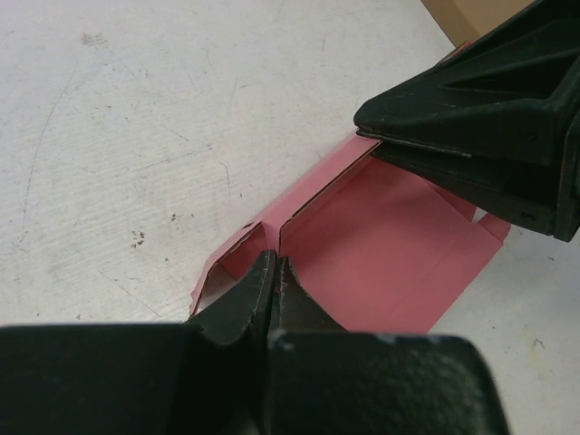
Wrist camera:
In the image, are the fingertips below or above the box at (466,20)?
The fingertips appear below the box at (466,20) in the image.
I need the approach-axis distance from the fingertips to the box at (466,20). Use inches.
9.2 inches along the approach axis.
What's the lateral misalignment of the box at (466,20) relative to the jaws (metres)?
From here, 0.149 metres right.
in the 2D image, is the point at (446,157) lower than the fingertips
No.
